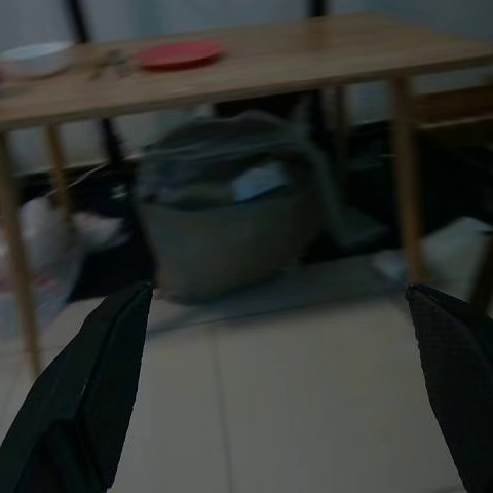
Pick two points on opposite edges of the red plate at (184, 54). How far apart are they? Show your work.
Real size ~ 18.8 cm
Edge pixels: (135, 60), (224, 51)
Apparent size = sqrt((224 - 135)**2 + (60 - 51)**2) = 89 px
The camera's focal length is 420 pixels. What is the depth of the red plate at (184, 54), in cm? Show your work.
Depth = focal length * real size / apparent size = 420 * 18.8 / 89 = 88.7 cm
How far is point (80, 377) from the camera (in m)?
0.073
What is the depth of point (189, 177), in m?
1.027
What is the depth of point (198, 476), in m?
0.821
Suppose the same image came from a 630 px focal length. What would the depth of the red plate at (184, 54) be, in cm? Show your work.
Depth = focal length * real size / apparent size = 630 * 18.8 / 89 = 133.1 cm
